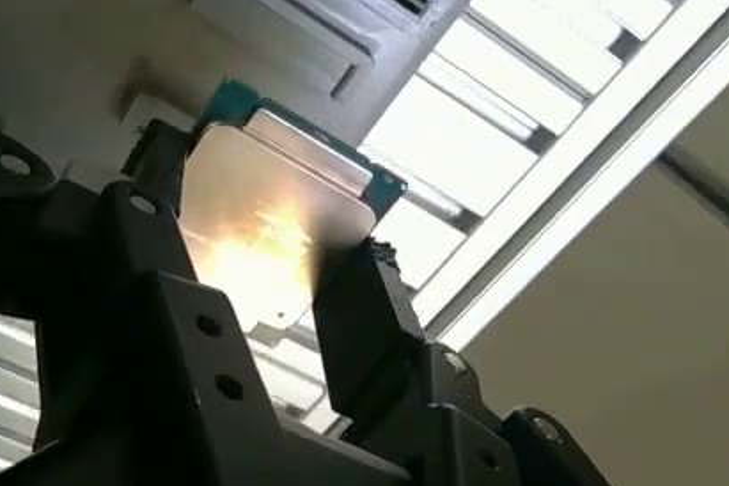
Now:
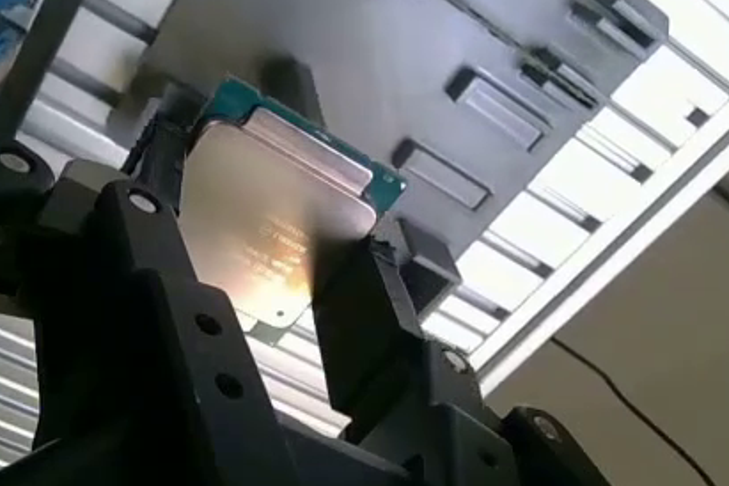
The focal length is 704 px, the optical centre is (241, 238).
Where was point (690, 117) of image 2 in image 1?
[613, 48]
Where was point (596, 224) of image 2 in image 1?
[477, 222]
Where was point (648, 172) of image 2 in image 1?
[553, 135]
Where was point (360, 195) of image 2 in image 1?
moved
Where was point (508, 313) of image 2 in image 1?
hidden
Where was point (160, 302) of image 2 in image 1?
on the gripper
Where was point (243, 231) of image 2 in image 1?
moved
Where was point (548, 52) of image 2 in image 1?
out of view
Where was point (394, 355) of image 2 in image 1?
on the gripper
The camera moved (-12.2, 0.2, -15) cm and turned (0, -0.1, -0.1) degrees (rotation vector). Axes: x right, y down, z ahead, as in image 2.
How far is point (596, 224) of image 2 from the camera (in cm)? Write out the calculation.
Same point in image 1: (477, 222)
Lens distortion: small
Corrected for the turn = (477, 222) rotated by (0, 0.1, 0.1) degrees = (478, 222)
Disparity in x = 478 - 596 = -118 px
Pixels from centre = 478 - 241 = 237 px
Depth = (focal length * move right - pixels from centre * move ahead) / disparity = (704 * (-12.2) - 237 * (-15)) / (-118) = (-8588.8 - (-3555)) / (-118) = -5033.8 / (-118) = 42.7 cm
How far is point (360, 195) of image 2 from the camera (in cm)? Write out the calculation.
Same point in image 1: it moved, so can't triangulate
Depth ≈ 13.8 cm
